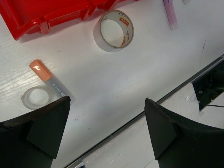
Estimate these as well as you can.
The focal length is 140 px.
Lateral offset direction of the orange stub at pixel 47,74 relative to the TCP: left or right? left
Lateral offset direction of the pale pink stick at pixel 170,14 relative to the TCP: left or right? right
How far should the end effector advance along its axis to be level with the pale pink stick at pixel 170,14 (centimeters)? roughly 32.9 centimeters
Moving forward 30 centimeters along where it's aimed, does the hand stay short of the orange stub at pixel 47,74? no
